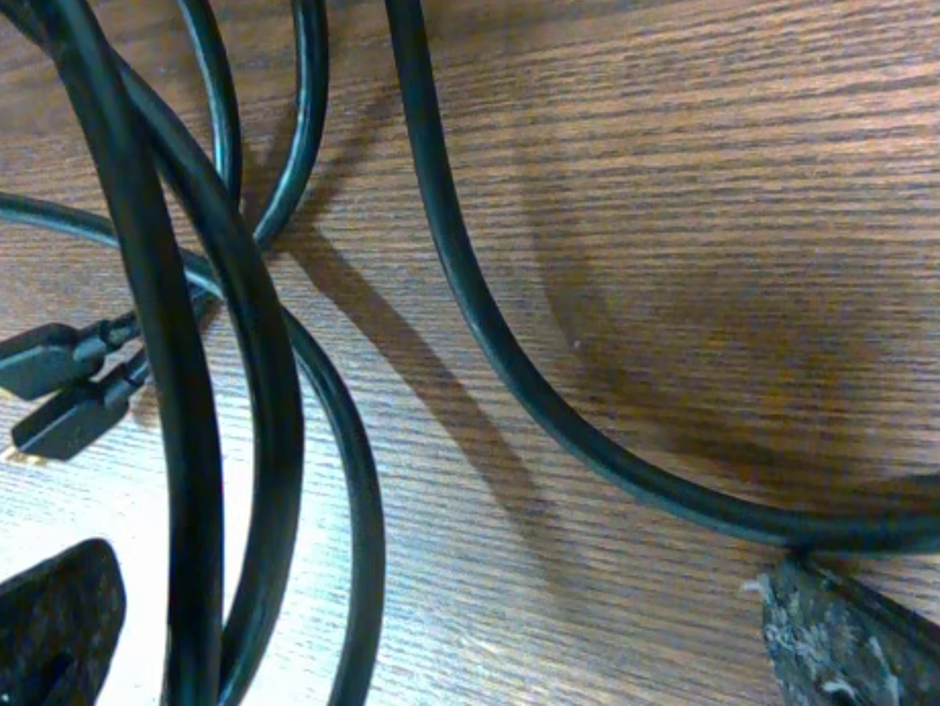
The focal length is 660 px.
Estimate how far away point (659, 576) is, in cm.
10.9
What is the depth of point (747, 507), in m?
0.100
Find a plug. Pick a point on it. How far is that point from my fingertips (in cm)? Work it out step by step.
Where the fingertips would meet: at (449, 580), depth ≈ 9.5 cm
Plug: at (56, 356), depth ≈ 14.7 cm
Ahead = object depth - fingertip depth = 14.7 - 9.5 = 5.2 cm
Right of the fingertips ≈ -8.8 cm
Down from the fingertips ≈ -3.1 cm
Total distance = √(ahead² + right² + down²) = √(5.2² + (-8.8)² + (-3.1)²) = 10.7 cm
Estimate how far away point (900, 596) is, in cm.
9.4
